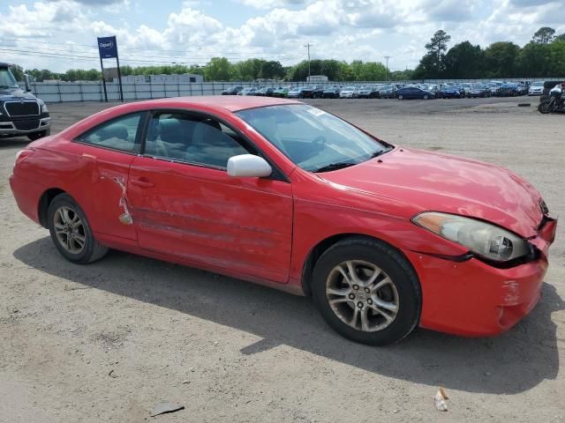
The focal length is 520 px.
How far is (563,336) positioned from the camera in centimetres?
346

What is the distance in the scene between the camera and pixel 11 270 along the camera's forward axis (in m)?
4.93

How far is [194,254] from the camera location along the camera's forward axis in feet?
13.4

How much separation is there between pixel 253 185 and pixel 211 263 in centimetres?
77

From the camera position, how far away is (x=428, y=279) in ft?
10.1

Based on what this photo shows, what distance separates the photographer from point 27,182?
16.8 feet

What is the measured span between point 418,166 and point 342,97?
5733 centimetres

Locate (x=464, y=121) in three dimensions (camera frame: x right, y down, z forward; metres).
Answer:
(7.47, -3.71, 21.31)

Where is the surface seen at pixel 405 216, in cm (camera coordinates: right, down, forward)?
(74, 3, 312)

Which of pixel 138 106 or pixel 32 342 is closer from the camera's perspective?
pixel 32 342

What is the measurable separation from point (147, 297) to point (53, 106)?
49.3 m

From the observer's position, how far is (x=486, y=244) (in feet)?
9.84

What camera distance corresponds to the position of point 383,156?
168 inches

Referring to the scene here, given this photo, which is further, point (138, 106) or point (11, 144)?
point (11, 144)

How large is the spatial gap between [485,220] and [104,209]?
3.12m

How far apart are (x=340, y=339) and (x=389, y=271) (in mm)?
663

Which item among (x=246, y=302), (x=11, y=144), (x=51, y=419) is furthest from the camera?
(x=11, y=144)

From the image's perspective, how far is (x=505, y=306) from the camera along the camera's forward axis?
298 centimetres

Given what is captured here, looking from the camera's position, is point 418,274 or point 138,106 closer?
point 418,274

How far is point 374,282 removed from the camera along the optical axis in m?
3.29

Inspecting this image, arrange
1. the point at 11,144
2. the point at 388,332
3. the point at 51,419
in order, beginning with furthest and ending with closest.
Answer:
the point at 11,144 > the point at 388,332 > the point at 51,419

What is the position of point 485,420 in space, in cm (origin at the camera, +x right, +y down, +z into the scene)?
(104, 108, 268)

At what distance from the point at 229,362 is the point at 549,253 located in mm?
3357
